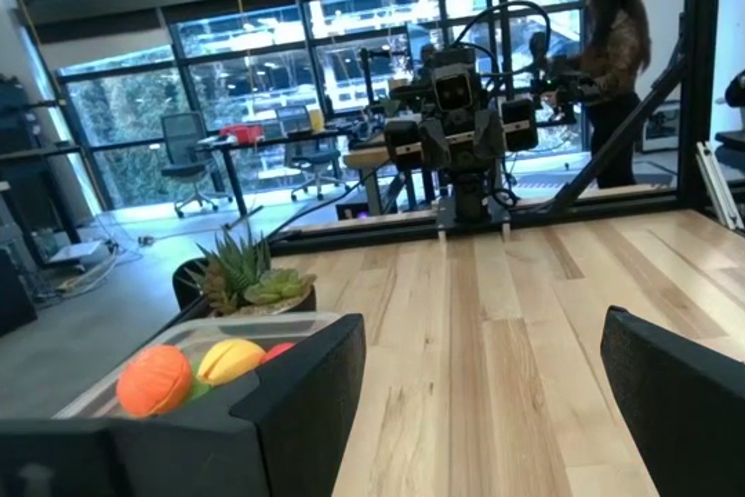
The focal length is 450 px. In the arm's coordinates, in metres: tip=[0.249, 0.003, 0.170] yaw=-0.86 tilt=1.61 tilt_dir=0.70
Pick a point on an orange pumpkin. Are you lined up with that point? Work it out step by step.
Orange pumpkin: pixel (153, 385)
Spot straight below the gripper: below the image
Error right in the image ≈ -0.234 m
Error up in the image ≈ 0.180 m
Image right, in the arm's axes = (cos(yaw), sin(yaw)) = (cos(-0.86), sin(-0.86)) = (0.652, -0.758)
Image up, in the arm's axes = (-sin(yaw), cos(yaw)) = (0.758, 0.652)
Move = error right * image right + error up * image up = -0.234 * (0.652, -0.758) + 0.180 * (0.758, 0.652) = (-0.016, 0.295) m
Goal = tip + move = (0.249, 0.003) + (-0.016, 0.295) = (0.233, 0.298) m
Length of the move = sqrt((-0.016)^2 + 0.295^2) = 0.295 m
Lined up (within 0.02 m)? 0.295 >= 0.02, so no
